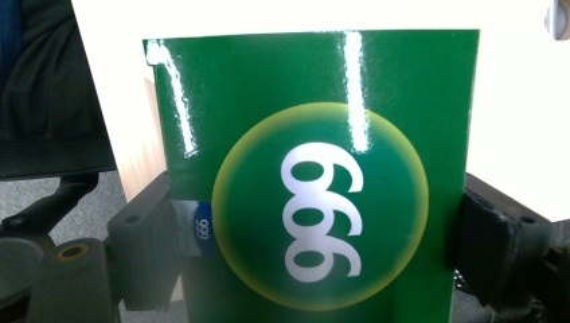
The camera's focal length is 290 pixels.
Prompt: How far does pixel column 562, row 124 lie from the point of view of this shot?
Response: 35.3 cm

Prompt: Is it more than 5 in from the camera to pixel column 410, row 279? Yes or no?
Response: no

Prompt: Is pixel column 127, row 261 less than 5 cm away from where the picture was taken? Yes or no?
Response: no

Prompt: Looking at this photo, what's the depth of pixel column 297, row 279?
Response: 7.8 cm

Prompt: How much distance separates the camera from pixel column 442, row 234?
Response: 7.7 cm

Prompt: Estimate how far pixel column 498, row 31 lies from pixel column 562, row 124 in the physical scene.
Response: 14.4 cm

